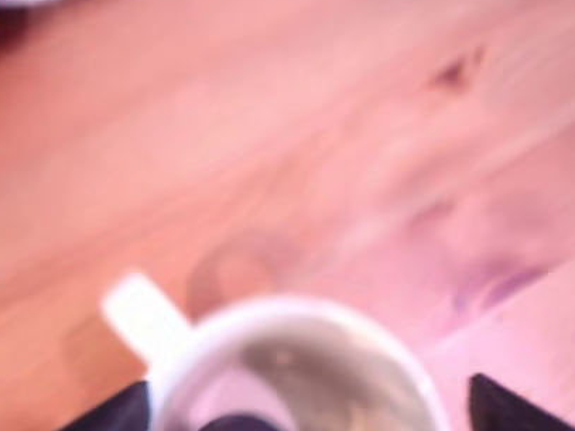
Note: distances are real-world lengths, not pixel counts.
Give me the direct distance from the spot at (119, 150) to the spot at (564, 132).
181 millimeters
If I'm looking through this camera, how far away is the spot at (34, 115)?
253 millimeters
Work out how far the spot at (380, 264) is from the camera's viewpoint.
246 millimeters
How far is the spot at (327, 142) away from the spot at (34, 115)?
116 millimeters
Estimate the distance between the camera and the spot at (564, 132).
268 millimeters
how far away is the spot at (96, 142) from the camera in this shot
252 millimeters
What distance separates the spot at (482, 351) from the camera?
239 millimeters
